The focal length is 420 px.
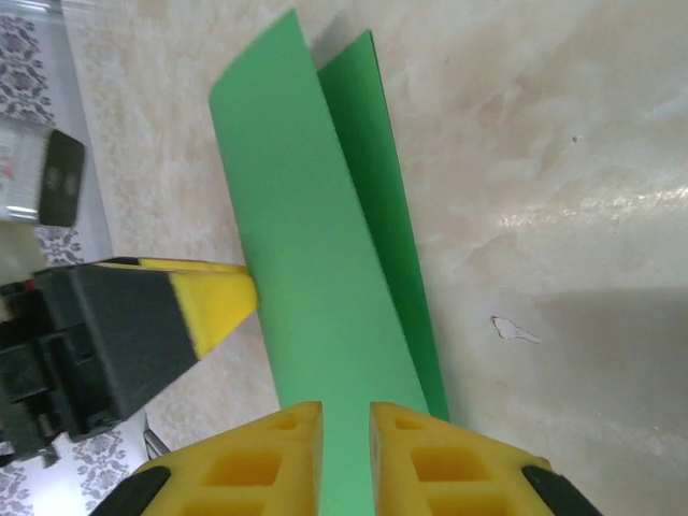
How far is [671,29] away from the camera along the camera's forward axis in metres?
0.090

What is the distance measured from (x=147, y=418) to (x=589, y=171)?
739 millimetres

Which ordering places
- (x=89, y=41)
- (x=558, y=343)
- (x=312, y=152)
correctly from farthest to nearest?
(x=89, y=41) > (x=312, y=152) > (x=558, y=343)

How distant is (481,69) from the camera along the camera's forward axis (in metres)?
0.126

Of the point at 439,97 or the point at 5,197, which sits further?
the point at 5,197

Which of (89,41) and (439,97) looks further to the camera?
(89,41)

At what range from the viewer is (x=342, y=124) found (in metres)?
0.180

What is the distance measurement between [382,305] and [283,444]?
3.36 inches

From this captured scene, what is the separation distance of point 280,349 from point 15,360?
10.0cm

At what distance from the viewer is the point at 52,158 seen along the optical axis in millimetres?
179

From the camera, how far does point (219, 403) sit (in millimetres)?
374

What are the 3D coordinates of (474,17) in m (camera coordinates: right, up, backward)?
(0.039, 0.073, -0.124)

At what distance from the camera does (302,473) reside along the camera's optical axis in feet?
0.207

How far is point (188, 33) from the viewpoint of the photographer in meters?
0.287

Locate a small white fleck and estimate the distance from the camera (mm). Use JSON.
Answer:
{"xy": [514, 329], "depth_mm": 133}

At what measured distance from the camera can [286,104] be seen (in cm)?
16.9

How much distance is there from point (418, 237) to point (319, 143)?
5.1 cm

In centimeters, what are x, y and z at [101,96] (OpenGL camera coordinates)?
(-30.7, 21.0, -52.9)
